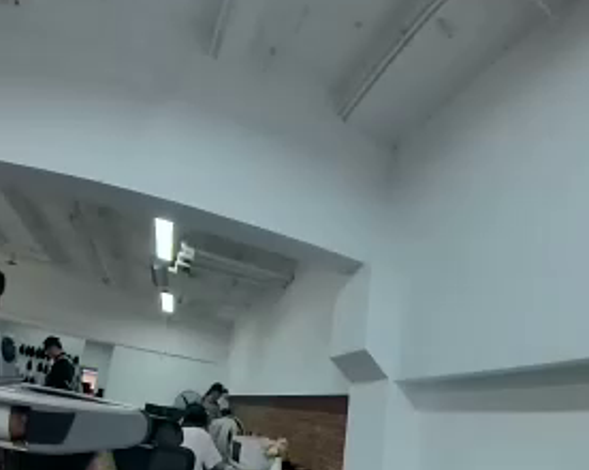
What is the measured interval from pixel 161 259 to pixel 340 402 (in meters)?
2.799

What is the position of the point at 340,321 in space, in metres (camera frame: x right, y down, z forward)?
(0.270, 0.505, 1.856)

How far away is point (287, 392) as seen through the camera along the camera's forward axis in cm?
288.9

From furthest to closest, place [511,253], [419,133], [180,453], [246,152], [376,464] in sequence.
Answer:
[419,133] → [246,152] → [180,453] → [376,464] → [511,253]

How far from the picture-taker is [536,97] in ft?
4.075

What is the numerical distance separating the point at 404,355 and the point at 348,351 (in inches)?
12.45

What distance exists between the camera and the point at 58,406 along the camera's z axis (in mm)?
147

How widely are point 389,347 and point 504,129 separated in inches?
47.78

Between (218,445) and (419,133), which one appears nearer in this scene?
(419,133)

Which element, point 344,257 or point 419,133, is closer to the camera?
point 344,257

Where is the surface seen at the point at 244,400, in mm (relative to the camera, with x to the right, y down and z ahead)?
(-912, 2708, 4913)

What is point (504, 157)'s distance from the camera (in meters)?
1.316

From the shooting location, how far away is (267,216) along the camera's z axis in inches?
68.96

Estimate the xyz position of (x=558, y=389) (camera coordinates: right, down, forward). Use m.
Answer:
(0.923, 0.481, 0.811)

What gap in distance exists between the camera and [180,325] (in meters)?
6.115

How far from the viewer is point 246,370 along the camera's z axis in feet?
15.487

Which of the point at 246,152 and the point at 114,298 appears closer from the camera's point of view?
the point at 246,152

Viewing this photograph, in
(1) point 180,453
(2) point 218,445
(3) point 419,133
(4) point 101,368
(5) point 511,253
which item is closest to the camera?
(5) point 511,253

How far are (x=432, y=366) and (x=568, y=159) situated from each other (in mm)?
1016

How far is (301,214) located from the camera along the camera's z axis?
6.009 ft

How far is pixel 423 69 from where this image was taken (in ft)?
5.943

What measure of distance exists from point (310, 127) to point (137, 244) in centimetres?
393.7

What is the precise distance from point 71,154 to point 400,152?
1.975 m
